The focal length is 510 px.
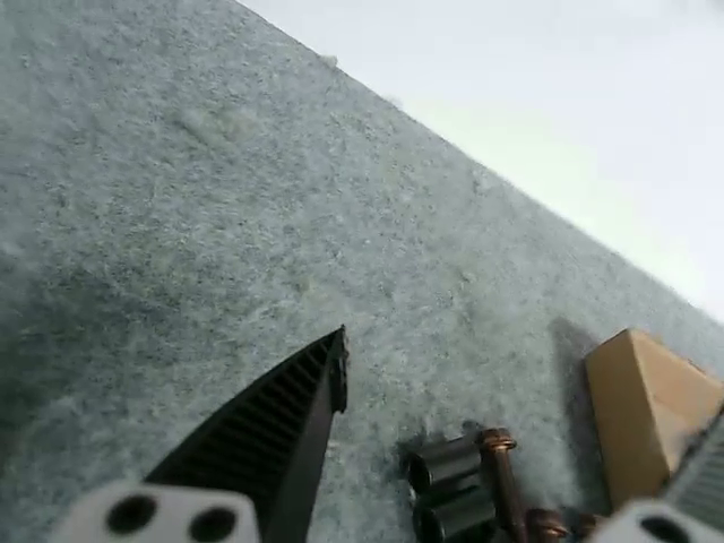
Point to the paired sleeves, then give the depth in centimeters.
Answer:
(450, 462), 22.7 centimeters

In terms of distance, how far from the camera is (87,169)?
233mm

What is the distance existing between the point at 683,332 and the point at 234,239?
17.47 inches

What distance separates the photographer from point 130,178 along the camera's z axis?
9.55 inches

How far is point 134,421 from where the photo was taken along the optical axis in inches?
7.12

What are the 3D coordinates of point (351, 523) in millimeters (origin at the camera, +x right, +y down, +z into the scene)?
(-4, 98, 201)

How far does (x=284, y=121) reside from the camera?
1.107 ft

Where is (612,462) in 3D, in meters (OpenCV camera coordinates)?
(0.147, 0.110, 0.299)

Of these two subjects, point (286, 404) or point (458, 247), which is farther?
point (458, 247)

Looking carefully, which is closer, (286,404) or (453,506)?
(286,404)

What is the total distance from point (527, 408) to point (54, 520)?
0.238 meters

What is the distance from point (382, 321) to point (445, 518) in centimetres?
10.3

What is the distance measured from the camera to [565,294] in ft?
1.325

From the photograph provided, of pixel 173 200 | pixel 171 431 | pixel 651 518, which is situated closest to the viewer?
pixel 651 518

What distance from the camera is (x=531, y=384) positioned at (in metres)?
0.314

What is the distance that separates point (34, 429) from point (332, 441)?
0.109 metres

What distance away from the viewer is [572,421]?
1.030 ft

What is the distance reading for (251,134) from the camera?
0.311m
